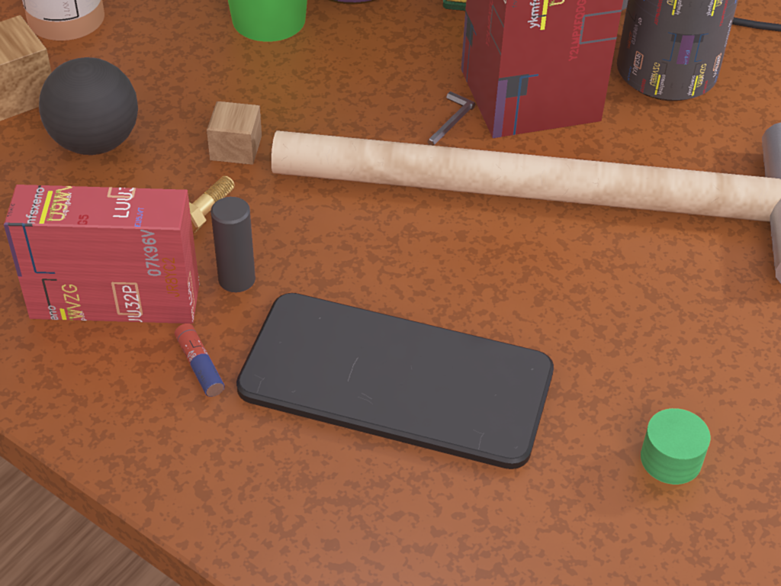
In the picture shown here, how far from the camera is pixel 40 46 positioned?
796 millimetres

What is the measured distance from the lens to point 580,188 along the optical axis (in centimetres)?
75.4

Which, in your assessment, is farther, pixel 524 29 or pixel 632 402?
pixel 524 29

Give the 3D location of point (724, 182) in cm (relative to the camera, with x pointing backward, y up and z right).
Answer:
(-75.0, 6.2, 18.9)

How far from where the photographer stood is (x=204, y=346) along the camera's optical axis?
0.685 metres

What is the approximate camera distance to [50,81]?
75.9 centimetres

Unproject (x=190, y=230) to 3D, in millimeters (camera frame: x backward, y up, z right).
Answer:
(-684, 32, -103)

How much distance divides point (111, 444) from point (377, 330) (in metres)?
0.147

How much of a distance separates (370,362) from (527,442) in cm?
9.1

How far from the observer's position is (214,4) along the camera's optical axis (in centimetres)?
89.5

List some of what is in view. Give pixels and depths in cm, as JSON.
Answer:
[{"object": "phone", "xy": [398, 379], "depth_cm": 67.2}, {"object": "bolt", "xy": [208, 200], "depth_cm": 75.1}]

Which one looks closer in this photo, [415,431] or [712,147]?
[415,431]

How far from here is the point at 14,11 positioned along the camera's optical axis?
885 millimetres

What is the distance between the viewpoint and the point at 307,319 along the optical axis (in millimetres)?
698

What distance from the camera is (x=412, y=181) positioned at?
765 mm

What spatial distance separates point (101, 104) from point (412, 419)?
262 mm

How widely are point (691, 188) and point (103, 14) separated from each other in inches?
15.90

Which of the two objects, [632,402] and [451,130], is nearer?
[632,402]
